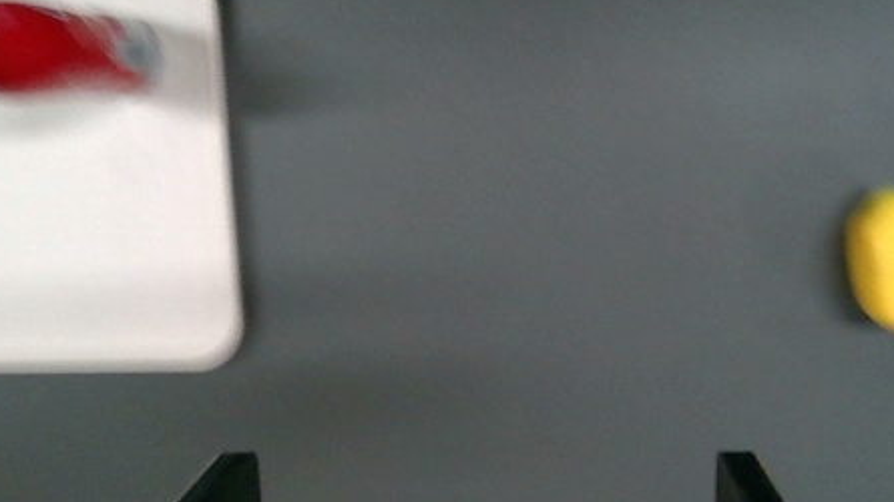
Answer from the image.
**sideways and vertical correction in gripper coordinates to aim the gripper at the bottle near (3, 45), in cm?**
The gripper should go 24.7 centimeters to the left and 10.1 centimeters up.

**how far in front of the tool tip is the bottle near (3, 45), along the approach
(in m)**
Roughly 0.232 meters ahead of the tips.

